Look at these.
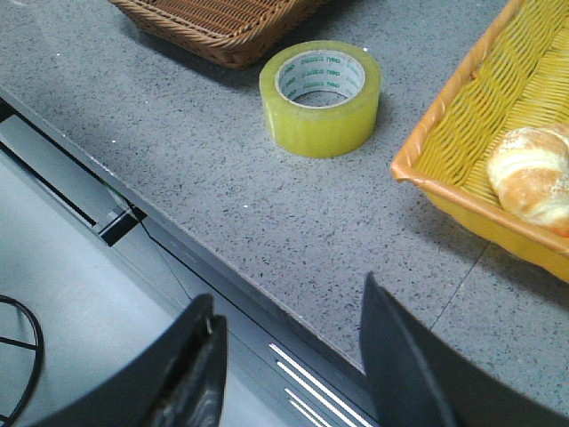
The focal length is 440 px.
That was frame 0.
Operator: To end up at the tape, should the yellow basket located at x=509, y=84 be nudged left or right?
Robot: Left
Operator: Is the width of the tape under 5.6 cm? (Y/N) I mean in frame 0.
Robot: N
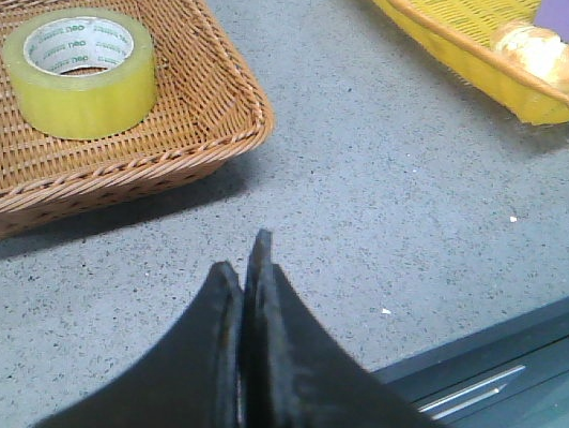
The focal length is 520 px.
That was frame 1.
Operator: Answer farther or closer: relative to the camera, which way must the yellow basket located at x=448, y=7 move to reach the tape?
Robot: Closer
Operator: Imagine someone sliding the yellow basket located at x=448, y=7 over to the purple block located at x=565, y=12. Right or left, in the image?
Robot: Right
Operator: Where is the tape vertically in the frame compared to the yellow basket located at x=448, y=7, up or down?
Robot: Down
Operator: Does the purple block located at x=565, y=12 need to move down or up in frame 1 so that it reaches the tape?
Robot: Down
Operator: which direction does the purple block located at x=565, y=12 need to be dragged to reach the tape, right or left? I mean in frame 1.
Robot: Left
